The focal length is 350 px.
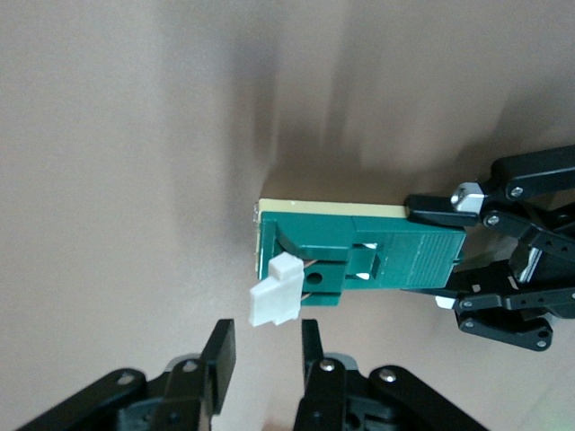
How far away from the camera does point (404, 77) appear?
178 mm

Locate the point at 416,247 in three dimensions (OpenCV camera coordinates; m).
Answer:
(0.073, 0.017, 0.199)

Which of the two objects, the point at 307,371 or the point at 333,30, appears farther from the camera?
the point at 333,30

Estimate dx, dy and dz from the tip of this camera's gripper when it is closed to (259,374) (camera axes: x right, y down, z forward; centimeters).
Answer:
(-1.5, 7.4, 12.9)

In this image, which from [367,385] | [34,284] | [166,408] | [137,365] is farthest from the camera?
[137,365]

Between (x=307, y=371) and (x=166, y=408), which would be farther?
(x=307, y=371)

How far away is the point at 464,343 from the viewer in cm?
29.1

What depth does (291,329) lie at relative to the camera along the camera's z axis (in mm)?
266

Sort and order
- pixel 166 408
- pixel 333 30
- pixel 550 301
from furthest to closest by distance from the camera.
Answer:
1. pixel 550 301
2. pixel 333 30
3. pixel 166 408

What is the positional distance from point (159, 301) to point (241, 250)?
0.073 meters

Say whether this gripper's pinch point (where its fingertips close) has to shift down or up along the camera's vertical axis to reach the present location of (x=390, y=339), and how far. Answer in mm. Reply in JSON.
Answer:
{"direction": "down", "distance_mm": 40}

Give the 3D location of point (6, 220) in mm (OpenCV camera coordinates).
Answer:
(-168, 2, 204)

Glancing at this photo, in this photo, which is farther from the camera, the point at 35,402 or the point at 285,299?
the point at 35,402

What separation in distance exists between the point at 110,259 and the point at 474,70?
24.0 centimetres

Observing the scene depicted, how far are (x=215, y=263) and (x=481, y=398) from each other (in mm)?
297

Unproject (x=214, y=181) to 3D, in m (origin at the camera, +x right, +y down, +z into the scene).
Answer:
(-0.043, -0.020, 0.200)

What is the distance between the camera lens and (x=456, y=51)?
0.570 ft

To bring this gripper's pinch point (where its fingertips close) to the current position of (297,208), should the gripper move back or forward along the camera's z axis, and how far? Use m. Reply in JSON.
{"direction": "forward", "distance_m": 0.036}

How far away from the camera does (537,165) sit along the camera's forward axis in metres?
0.175

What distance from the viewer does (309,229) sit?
0.185 metres

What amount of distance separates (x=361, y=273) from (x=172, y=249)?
11.9 cm

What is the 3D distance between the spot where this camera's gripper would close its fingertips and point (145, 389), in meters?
0.064

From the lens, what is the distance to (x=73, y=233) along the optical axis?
211 mm

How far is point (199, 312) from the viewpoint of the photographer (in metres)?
0.251

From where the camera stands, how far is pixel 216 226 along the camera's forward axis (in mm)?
215

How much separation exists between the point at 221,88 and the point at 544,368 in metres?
0.366

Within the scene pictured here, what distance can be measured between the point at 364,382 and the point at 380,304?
153 mm
